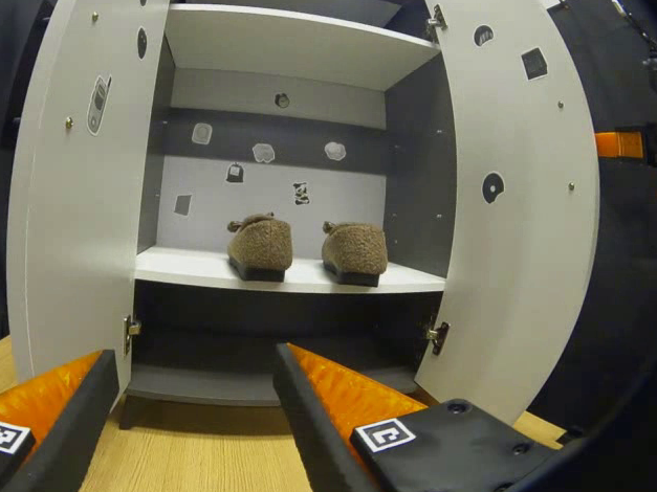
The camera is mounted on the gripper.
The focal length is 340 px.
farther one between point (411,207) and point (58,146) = point (411,207)
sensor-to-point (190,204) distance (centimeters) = 65.2
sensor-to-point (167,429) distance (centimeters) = 54.1
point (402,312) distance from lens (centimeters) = 70.6
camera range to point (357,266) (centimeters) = 44.5
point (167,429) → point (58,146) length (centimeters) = 65.0
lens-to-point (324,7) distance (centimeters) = 58.3
